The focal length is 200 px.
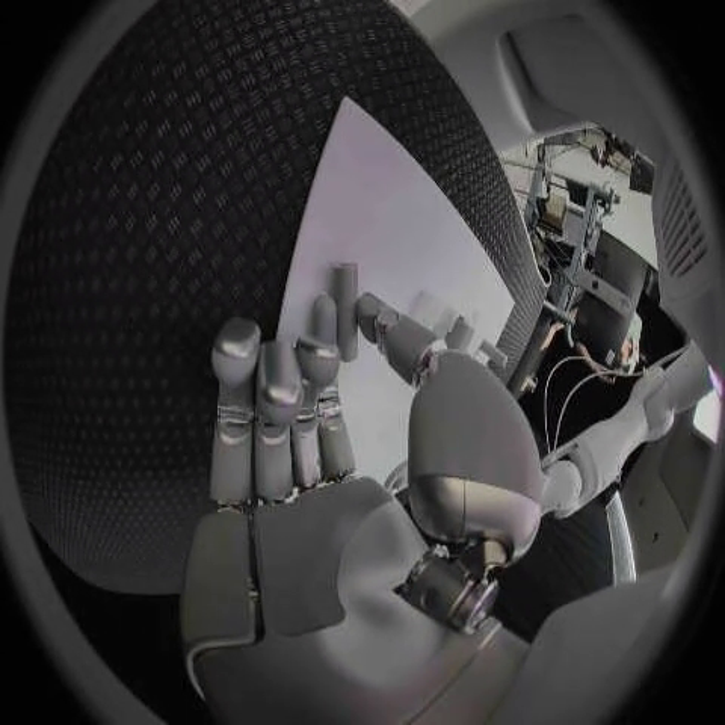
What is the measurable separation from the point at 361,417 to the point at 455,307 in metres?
0.138

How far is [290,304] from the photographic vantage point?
4.54 inches

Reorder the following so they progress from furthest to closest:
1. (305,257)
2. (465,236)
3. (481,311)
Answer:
(481,311), (465,236), (305,257)

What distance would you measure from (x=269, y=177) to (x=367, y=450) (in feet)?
0.761

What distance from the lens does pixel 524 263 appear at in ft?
0.920

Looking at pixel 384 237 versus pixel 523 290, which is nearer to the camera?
pixel 384 237

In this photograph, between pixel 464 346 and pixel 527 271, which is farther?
pixel 527 271

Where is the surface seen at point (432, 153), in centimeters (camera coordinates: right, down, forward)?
(5.6, -12.2, 11.3)

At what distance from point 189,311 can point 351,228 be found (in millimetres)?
102

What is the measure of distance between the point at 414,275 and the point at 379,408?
112mm

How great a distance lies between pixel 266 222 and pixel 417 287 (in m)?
0.122

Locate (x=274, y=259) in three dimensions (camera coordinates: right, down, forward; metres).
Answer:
(-0.046, -0.045, 0.101)

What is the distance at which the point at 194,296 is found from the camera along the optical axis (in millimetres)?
85

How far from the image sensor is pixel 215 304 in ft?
0.307

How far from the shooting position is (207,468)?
131mm

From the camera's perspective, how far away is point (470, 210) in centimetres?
15.5

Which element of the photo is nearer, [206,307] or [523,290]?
[206,307]

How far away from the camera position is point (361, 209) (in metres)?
0.110

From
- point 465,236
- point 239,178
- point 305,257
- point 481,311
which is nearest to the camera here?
point 239,178

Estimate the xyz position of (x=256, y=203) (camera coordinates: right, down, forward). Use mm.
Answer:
(-52, -64, 83)

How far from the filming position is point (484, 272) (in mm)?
207

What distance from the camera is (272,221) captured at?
0.092 m

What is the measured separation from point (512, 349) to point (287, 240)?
565 millimetres
